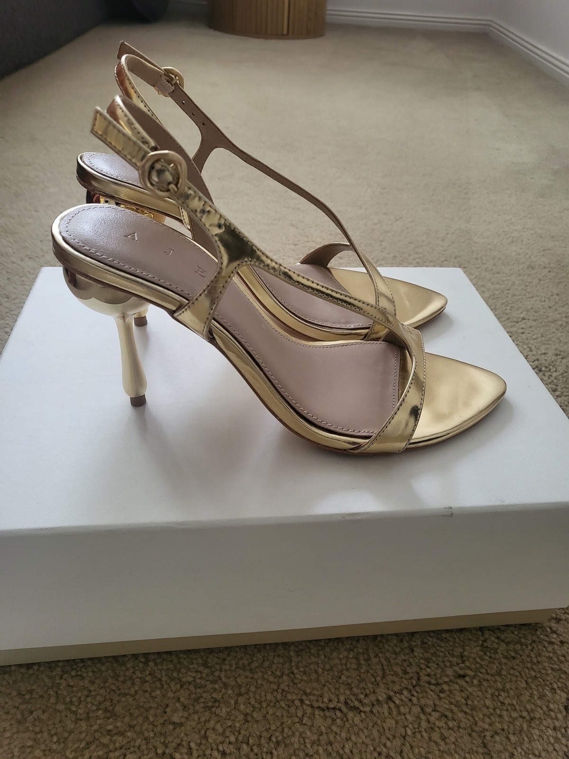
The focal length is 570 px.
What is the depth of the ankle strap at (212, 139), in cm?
34.0
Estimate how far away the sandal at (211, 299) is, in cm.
26.6
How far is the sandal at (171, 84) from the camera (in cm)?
34.2
